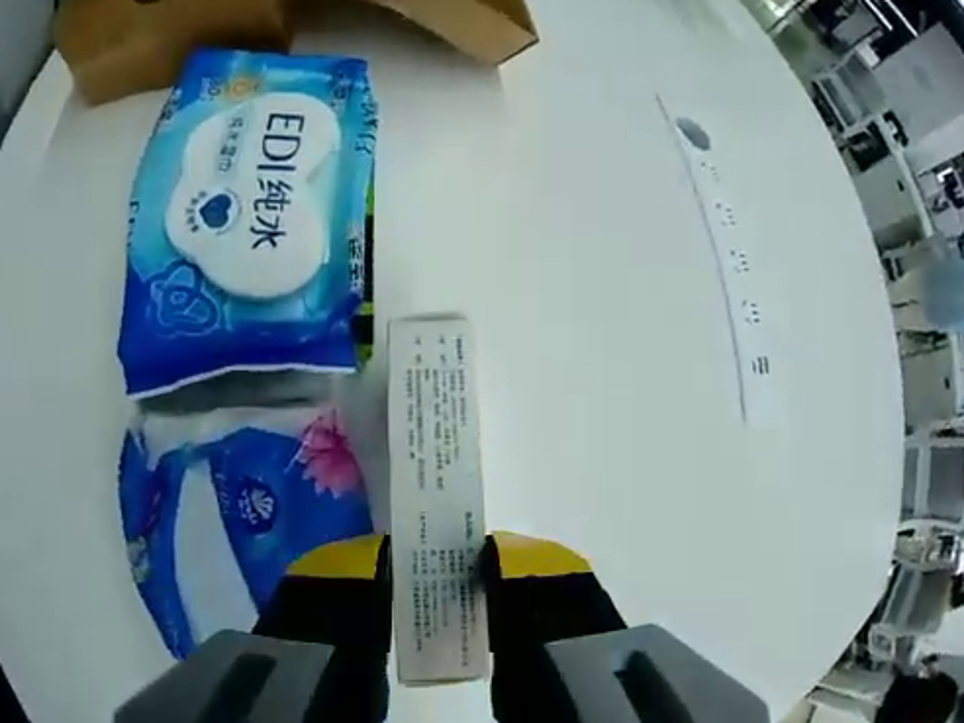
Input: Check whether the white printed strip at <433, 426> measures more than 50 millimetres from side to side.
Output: no
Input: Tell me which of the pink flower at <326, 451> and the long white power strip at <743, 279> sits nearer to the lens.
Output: the pink flower
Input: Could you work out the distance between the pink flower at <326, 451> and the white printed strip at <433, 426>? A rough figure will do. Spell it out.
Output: forty-five millimetres
